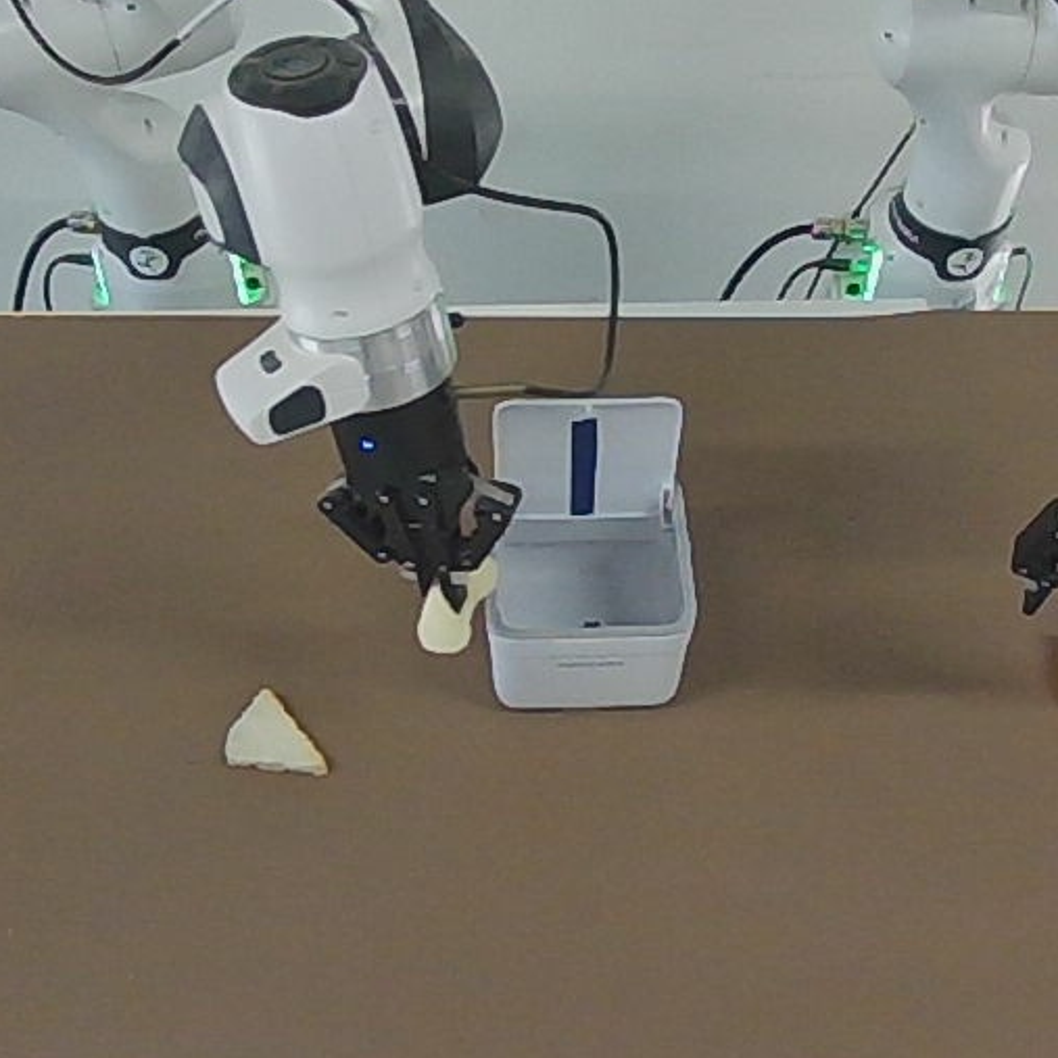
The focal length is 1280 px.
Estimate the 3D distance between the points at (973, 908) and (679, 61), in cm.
126.0
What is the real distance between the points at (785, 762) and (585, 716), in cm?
15.6
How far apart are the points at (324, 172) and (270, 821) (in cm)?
50.4
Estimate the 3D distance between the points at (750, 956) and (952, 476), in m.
0.48
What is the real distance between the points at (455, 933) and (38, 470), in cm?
55.9
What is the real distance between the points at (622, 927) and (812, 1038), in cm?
14.5
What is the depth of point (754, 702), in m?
1.00
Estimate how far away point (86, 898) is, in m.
0.90
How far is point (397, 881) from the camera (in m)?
0.91
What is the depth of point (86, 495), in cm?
110.3
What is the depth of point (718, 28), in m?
1.70
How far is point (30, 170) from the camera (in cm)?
184.6
